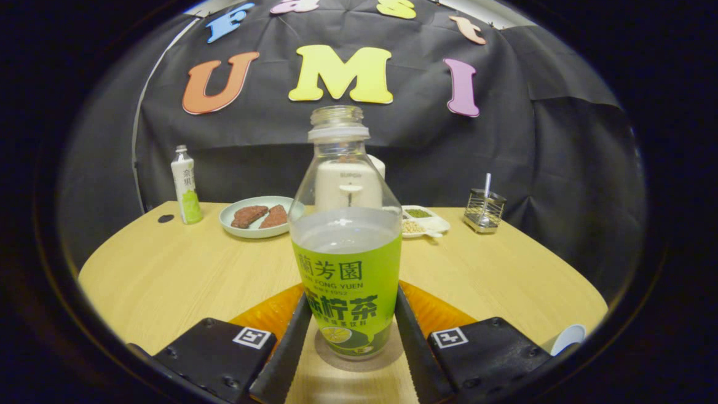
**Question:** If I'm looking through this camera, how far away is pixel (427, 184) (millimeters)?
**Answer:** 644 mm

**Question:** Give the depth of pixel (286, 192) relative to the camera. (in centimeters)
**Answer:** 58.0 cm

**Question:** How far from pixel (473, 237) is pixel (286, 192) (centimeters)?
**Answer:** 53.8 cm

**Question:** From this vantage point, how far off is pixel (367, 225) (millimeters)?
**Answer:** 96 mm

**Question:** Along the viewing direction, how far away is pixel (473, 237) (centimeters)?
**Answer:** 39.9 cm

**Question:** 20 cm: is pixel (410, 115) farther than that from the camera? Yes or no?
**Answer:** yes

